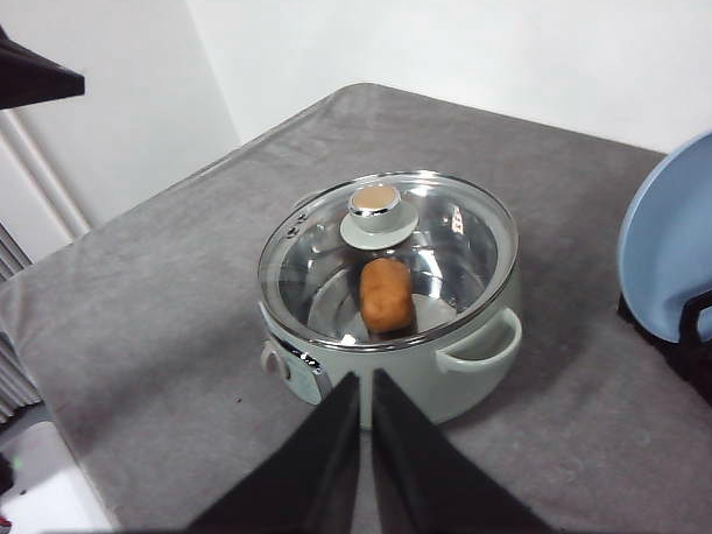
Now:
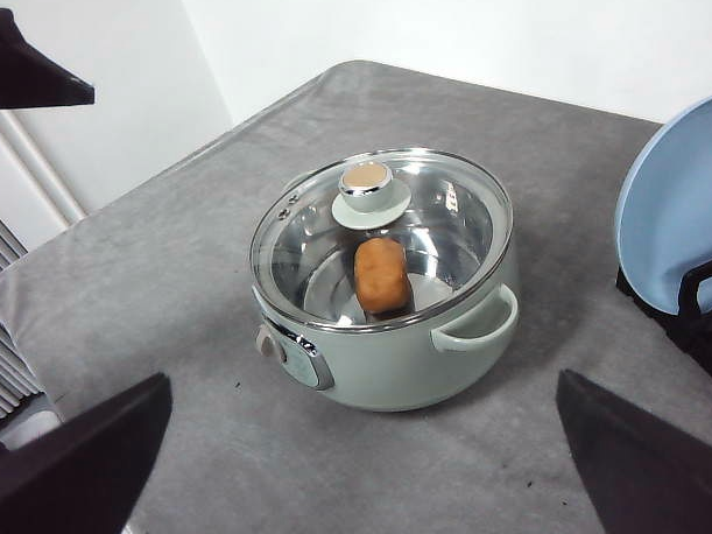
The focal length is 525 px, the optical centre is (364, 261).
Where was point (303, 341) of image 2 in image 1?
[308, 358]
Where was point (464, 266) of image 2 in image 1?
[467, 288]
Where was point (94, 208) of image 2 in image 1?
[101, 220]
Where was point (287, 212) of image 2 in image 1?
[295, 231]
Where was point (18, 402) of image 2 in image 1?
[12, 413]
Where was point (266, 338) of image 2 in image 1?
[271, 354]
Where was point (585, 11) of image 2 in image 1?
[590, 42]
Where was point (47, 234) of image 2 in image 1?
[52, 245]
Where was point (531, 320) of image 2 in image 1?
[533, 344]
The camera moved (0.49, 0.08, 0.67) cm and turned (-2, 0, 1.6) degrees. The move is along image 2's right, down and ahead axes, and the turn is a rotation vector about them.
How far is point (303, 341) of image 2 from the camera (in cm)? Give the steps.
Same point in image 1: (308, 358)
Lens distortion: small
Corrected for the turn = (308, 358) rotated by (2, 0, -1.6) degrees = (311, 341)
Disparity in x = 311 - 303 = 8 px, too small to triangulate
Depth ≈ 43.0 cm
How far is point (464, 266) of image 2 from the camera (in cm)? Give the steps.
Same point in image 1: (467, 288)
Lens distortion: small
Corrected for the turn = (467, 288) rotated by (2, 0, -1.6) degrees = (467, 267)
Disparity in x = 467 - 464 = 3 px, too small to triangulate
Depth ≈ 54.6 cm
